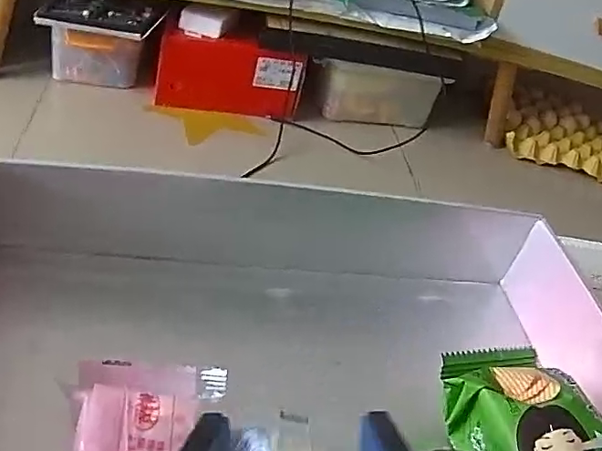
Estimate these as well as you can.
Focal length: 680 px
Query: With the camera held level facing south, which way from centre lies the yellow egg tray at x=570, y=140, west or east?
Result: west
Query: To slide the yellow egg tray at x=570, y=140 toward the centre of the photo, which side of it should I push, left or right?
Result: right
